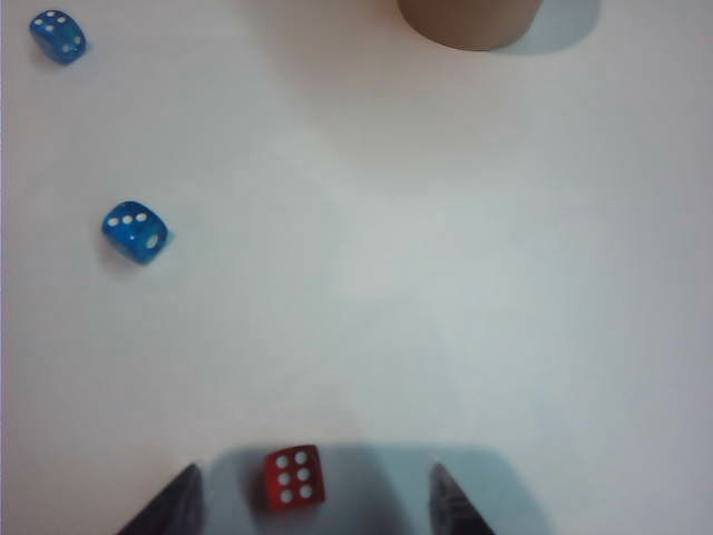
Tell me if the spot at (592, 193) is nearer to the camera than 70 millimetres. No
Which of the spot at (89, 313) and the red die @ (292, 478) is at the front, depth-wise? The red die @ (292, 478)
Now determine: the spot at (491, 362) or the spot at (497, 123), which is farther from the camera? The spot at (497, 123)
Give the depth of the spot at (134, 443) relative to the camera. 116 millimetres
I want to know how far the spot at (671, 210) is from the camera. 157 millimetres
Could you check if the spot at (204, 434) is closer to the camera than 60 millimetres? No
